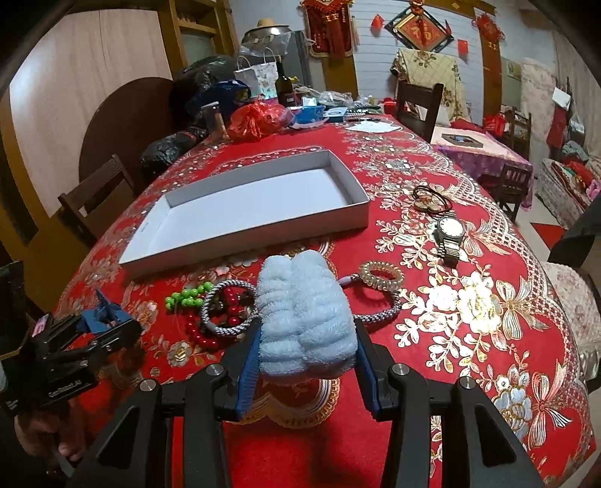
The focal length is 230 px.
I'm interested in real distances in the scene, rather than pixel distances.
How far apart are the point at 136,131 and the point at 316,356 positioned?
1462 mm

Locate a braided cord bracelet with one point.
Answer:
(380, 315)

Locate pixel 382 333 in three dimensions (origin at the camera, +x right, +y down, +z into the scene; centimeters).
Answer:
(6.3, 5.2, 16.9)

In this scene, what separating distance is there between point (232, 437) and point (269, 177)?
40.1cm

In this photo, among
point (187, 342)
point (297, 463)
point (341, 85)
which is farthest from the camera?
point (341, 85)

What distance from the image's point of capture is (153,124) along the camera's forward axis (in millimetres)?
989

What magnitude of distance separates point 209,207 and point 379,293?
31.5 centimetres

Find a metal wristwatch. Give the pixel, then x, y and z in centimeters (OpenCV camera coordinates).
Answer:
(449, 234), at (16.1, -3.6, 21.6)

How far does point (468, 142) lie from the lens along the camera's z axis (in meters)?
1.367

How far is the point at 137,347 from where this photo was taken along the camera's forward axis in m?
0.190

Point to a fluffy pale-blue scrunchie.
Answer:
(306,319)

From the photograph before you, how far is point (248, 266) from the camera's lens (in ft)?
0.813

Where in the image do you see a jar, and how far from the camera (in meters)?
(216, 120), 0.743 meters

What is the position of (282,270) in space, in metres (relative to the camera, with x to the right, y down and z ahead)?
(-0.011, 0.002, 0.130)

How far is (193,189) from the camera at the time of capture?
39.8cm

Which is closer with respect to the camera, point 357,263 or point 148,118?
point 357,263

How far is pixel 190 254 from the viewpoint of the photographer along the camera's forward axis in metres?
0.253

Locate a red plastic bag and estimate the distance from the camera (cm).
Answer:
[255, 120], 66.7 cm

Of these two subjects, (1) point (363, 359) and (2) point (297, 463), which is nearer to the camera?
(1) point (363, 359)

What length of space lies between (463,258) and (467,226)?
68mm

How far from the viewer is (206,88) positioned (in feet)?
3.076

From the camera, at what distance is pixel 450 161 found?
0.382 m

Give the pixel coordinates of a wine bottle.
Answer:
[285, 88]
